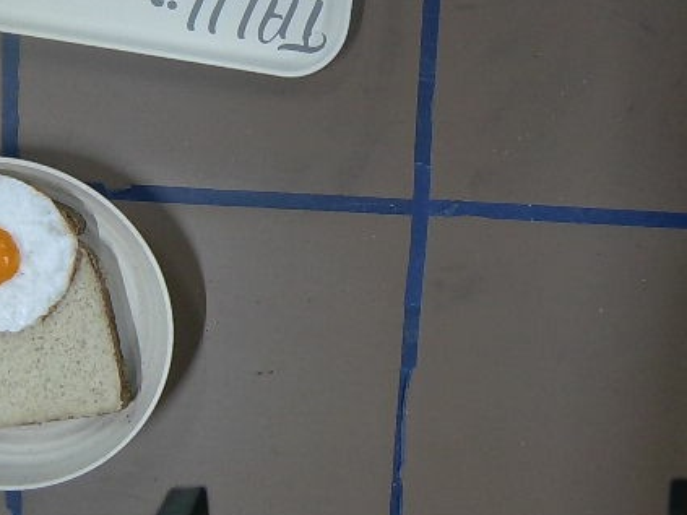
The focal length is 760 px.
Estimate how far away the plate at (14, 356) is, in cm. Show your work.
Real span: about 19.9 cm
Opposite edges: (14, 160), (14, 488)
Apparent span = 488 - 160 = 328 px
Distance = focal length * real span / apparent span = 760 * 19.9 / 328 = 46.1 cm
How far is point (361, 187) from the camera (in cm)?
45.8
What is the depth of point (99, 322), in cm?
44.5
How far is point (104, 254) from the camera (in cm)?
45.7
